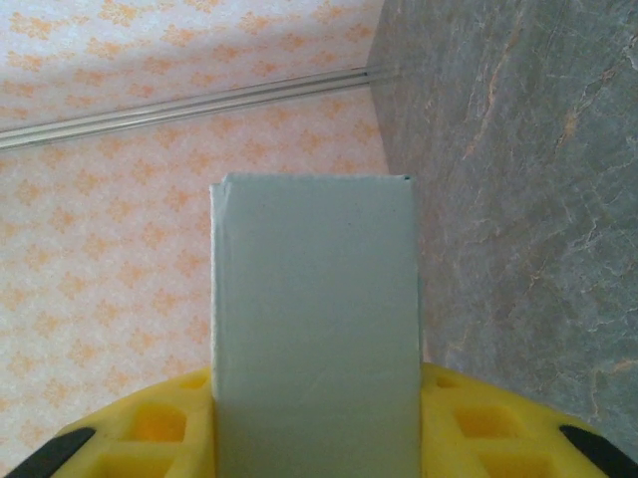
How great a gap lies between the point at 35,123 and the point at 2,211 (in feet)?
0.656

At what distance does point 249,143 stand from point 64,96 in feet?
1.179

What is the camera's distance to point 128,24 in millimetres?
583

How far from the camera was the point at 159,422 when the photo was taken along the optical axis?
0.236ft

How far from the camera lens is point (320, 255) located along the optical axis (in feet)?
0.253

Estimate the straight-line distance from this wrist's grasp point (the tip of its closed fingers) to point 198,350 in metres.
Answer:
0.796

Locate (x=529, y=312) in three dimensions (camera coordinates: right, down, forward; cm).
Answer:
(20.9, 7.7, 39.1)

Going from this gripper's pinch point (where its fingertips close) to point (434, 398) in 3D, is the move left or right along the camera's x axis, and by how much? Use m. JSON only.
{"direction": "right", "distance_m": 0.020}

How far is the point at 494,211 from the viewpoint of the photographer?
419mm

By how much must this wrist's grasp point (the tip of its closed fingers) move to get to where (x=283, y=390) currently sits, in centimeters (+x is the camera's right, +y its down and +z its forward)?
(-0.8, -0.5, -1.8)

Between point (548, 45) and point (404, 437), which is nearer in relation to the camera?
point (404, 437)

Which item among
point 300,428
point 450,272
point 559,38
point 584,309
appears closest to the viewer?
point 300,428

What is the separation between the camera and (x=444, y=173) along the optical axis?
0.537 metres

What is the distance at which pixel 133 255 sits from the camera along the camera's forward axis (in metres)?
0.827

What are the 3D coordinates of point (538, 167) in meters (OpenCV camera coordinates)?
(0.185, -0.058, 0.331)

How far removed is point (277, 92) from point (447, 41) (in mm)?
477

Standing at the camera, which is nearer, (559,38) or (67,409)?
(559,38)

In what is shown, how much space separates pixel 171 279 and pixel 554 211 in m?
0.729

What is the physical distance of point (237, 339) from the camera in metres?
0.075

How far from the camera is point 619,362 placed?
11.12 inches

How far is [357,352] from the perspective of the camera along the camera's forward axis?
0.077 m

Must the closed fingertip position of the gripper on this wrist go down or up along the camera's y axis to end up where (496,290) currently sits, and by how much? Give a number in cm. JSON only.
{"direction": "down", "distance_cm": 2.8}

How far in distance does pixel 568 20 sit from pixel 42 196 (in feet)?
3.139

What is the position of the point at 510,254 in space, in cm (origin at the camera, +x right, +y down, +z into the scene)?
(19.6, 1.9, 40.4)

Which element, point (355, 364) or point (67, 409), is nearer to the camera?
point (355, 364)

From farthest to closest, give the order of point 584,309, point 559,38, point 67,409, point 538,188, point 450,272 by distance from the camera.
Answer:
point 67,409 > point 450,272 > point 538,188 > point 584,309 > point 559,38

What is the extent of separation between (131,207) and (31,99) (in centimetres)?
26.2
